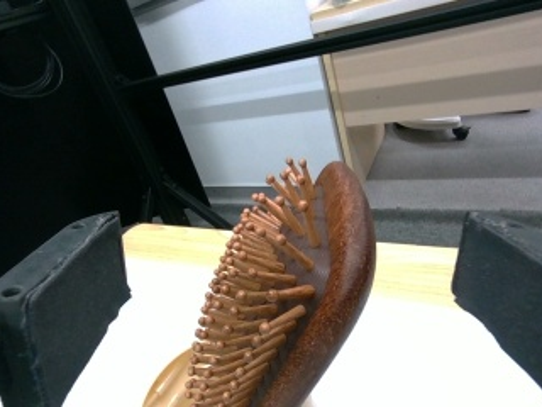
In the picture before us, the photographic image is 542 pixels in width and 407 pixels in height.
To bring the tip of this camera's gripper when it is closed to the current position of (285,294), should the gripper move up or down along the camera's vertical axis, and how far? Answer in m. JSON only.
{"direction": "down", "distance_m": 0.019}

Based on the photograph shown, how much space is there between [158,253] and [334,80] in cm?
101.2

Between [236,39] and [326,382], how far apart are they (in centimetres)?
126.8

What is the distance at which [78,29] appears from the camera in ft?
3.97

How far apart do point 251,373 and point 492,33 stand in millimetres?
1251

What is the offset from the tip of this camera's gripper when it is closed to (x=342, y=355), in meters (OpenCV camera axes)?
(0.054, 0.116, 0.186)

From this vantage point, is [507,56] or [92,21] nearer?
[507,56]

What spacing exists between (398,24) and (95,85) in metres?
1.05

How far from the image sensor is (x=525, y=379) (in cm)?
24.9

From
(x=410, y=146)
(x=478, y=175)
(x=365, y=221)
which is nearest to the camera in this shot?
(x=365, y=221)

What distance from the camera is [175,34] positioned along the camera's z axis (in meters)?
1.40

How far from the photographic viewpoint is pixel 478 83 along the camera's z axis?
1.14m

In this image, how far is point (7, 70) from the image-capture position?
1184 millimetres

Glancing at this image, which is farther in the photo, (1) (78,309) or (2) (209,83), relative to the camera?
(2) (209,83)

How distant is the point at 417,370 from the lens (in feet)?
0.90

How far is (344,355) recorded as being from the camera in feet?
0.98

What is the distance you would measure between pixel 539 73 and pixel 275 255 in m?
1.28

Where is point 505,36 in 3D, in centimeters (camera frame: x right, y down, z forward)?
(65.0, -46.4, 104.1)

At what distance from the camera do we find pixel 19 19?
1147mm

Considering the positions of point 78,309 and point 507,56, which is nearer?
point 78,309

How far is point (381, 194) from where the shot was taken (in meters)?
1.52

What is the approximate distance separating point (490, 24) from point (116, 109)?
122.9 centimetres

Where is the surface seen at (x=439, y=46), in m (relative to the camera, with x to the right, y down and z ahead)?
(0.505, -0.470, 1.119)

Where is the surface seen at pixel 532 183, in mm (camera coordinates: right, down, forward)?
(920, -68, 1325)

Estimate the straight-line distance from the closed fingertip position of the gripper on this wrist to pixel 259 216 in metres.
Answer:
0.03

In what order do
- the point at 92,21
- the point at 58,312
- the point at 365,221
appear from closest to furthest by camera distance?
the point at 58,312
the point at 365,221
the point at 92,21

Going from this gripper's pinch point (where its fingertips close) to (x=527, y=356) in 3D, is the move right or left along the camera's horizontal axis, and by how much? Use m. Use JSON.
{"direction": "right", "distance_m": 0.048}
